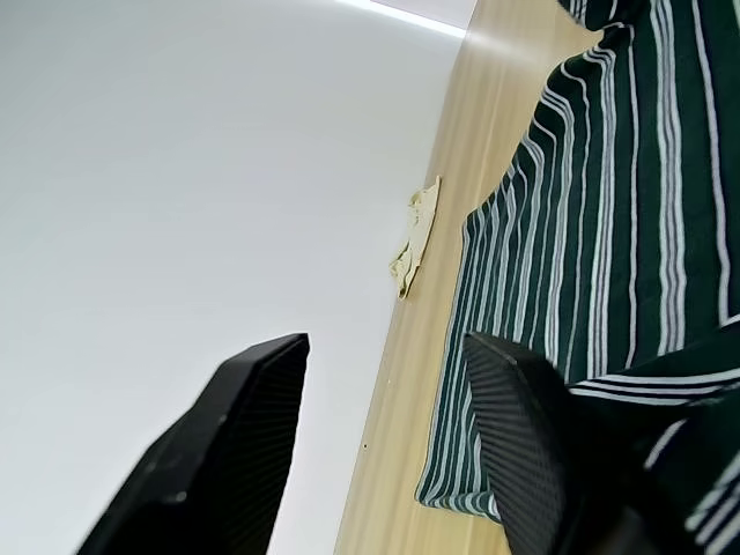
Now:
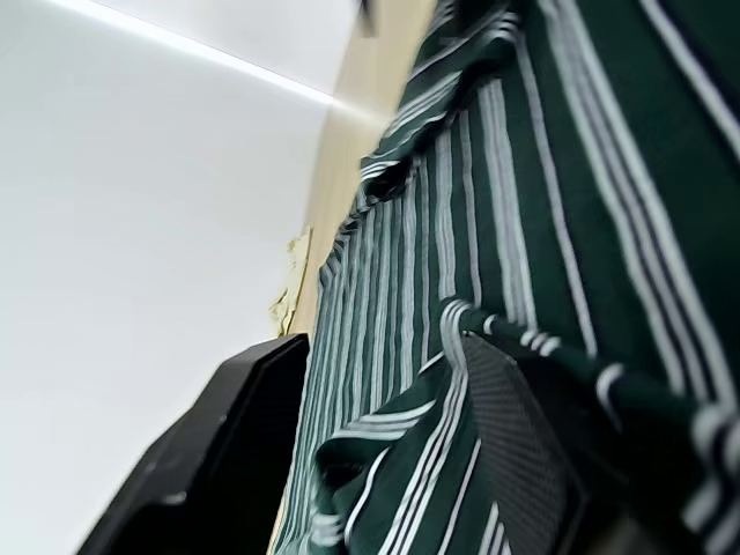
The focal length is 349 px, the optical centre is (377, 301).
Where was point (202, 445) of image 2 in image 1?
on the gripper
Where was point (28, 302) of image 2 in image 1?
[199, 249]
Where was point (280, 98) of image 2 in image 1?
[412, 40]
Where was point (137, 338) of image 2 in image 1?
[281, 286]
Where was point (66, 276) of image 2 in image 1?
[226, 228]
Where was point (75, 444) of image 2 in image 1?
hidden
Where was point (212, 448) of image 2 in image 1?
on the gripper
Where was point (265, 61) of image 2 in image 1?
out of view
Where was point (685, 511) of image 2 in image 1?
on the gripper
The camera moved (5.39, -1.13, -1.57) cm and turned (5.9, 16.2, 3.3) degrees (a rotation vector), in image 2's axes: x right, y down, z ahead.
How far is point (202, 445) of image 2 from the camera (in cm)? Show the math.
Match in image 1: it moves with the camera, so can't triangulate
Depth ~ 5.5 cm
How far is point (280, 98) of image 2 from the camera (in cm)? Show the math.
Match in image 1: (412, 40)
Lens distortion: small
Corrected for the turn = (412, 40) rotated by (-5.9, -16.2, -3.3) degrees = (300, 90)
Parallax in x = 300 - 280 = 20 px
Pixels from centre = 300 - 377 = -77 px
Depth = (focal length * move right - pixels from centre * move ahead) / parallax = (349 * 5.39 - (-77) * (-1.57)) / 20 = (1881.11 - 120.89) / 20 = 1760.22 / 20 = 88.0 cm
